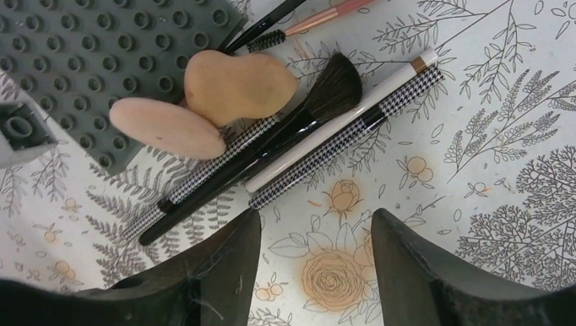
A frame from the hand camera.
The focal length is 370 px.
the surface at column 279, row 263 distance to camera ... 23.3 centimeters.
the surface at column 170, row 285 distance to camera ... 7.4 centimeters.
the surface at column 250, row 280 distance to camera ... 12.7 centimeters.
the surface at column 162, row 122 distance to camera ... 18.0 centimeters.
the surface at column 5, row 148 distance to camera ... 22.1 centimeters.
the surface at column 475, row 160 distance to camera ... 19.1 centimeters.
